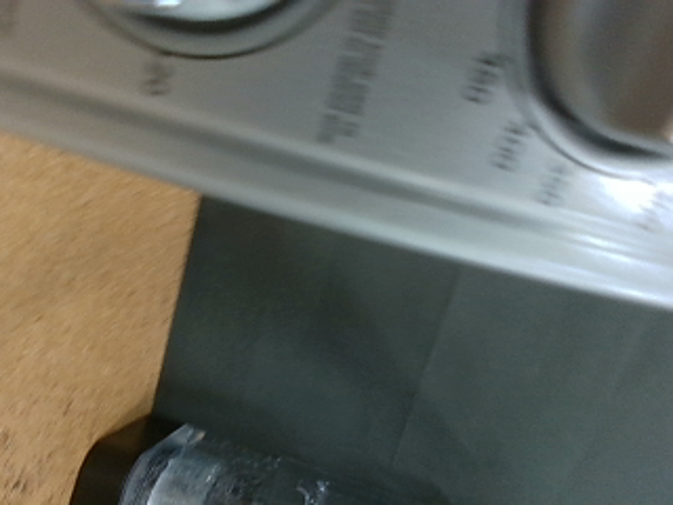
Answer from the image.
Range to pixel (461, 66), in centimetres? Answer in a sentence.

The depth is 8.2 centimetres.

Range to pixel (362, 38), in centimetres? Answer in a sentence.

The depth is 8.2 centimetres.

Range to pixel (587, 74), in centimetres? Answer in a sentence.

The depth is 7.8 centimetres.

